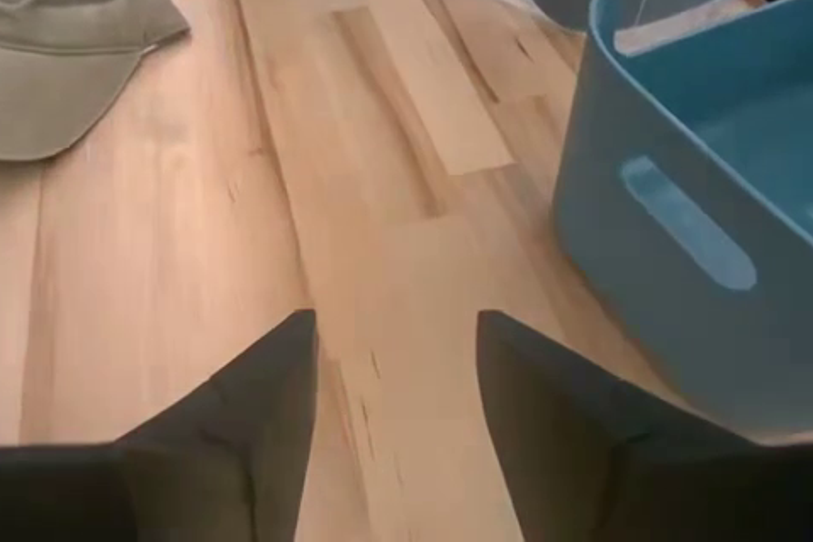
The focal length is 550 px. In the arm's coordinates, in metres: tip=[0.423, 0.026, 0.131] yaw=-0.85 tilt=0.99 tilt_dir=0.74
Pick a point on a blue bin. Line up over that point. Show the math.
Blue bin: pixel (737, 204)
Spot straight below the gripper: (389, 491)
Offset right in the picture ≈ 0.105 m
Offset up in the picture ≈ 0.057 m
Picture right, in the arm's axes = (cos(yaw), sin(yaw)) = (cos(-0.85), sin(-0.85)) = (0.660, -0.751)
Picture up, in the arm's axes = (-sin(yaw), cos(yaw)) = (0.751, 0.660)
Move = offset right · picture right + offset up · picture up = 0.105 · (0.660, -0.751) + 0.057 · (0.751, 0.660) = (0.112, -0.041) m
Goal = tip + move = (0.423, 0.026) + (0.112, -0.041) = (0.535, -0.015) m
Length of the move = √(0.112² + (-0.041)²) = 0.119 m
Lined up before the move (within 0.02 m)? 0.119 ≥ 0.02, so no
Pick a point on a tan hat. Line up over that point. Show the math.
Tan hat: pixel (17, 39)
Spot straight below the gripper: (389, 491)
Offset right in the picture ≈ -0.214 m
Offset up in the picture ≈ 0.238 m
Picture right, in the arm's axes = (cos(yaw), sin(yaw)) = (cos(-0.85), sin(-0.85)) = (0.660, -0.751)
Picture up, in the arm's axes = (-sin(yaw), cos(yaw)) = (0.751, 0.660)
Move = offset right · picture right + offset up · picture up = -0.214 · (0.660, -0.751) + 0.238 · (0.751, 0.660) = (0.037, 0.318) m
Goal = tip + move = (0.423, 0.026) + (0.037, 0.318) = (0.460, 0.344) m
Length of the move = √(0.037² + 0.318²) = 0.320 m
Lined up before the move (within 0.02 m)? 0.320 ≥ 0.02, so no
